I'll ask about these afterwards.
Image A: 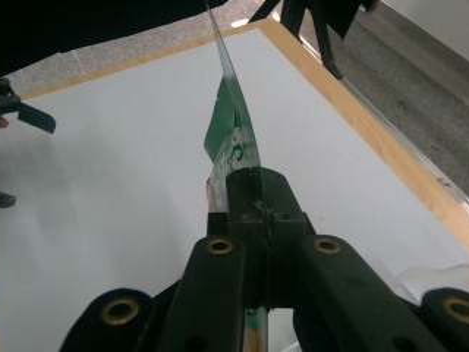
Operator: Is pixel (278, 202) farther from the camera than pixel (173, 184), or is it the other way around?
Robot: pixel (173, 184)
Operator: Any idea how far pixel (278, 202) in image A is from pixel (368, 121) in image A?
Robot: 46.0 cm
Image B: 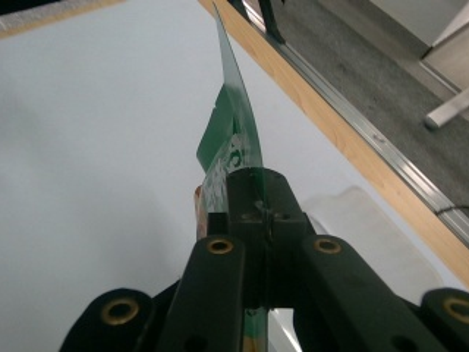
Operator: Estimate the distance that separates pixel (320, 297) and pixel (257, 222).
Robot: 2.6 cm
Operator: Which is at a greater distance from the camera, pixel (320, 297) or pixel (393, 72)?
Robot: pixel (393, 72)
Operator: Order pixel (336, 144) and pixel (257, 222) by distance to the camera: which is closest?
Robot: pixel (257, 222)
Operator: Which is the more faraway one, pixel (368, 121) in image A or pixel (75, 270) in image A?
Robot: pixel (368, 121) in image A
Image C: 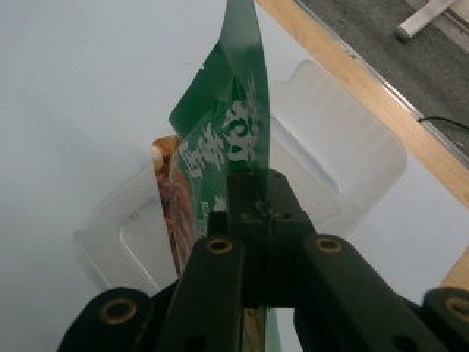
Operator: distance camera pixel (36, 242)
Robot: 28.2 cm
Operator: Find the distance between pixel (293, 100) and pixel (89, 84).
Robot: 21.7 cm
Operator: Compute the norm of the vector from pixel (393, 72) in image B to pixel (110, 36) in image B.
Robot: 131.9 cm
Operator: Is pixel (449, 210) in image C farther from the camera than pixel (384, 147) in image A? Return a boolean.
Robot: false
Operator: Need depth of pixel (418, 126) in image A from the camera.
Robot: 129.2 cm
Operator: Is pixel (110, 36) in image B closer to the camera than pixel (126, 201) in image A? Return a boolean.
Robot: false
